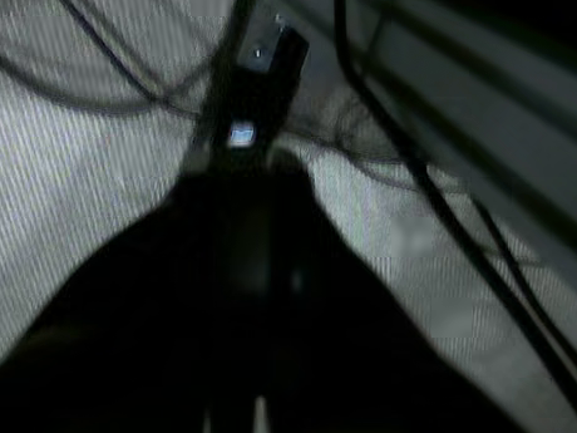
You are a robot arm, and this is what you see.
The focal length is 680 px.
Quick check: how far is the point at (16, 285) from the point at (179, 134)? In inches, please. Just about 10.3 in.
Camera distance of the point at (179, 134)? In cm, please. Around 71.2 cm.
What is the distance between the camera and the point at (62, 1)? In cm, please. The depth is 62.4 cm.
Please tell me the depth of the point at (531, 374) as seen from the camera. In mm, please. I'd say 1027 mm.
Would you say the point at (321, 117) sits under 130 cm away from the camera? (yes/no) yes
